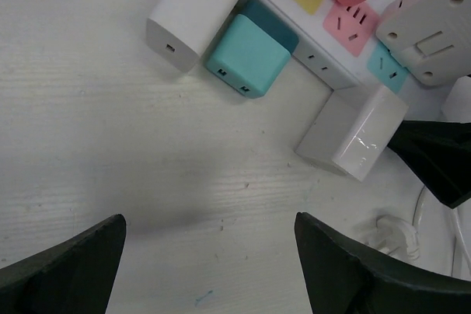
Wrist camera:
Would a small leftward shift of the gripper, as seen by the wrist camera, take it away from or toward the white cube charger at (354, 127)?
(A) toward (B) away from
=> (B) away from
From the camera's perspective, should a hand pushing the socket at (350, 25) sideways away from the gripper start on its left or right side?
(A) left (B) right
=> (A) left
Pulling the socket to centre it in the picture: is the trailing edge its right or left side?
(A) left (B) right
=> (B) right
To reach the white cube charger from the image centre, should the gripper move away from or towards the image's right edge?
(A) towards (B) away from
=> (A) towards
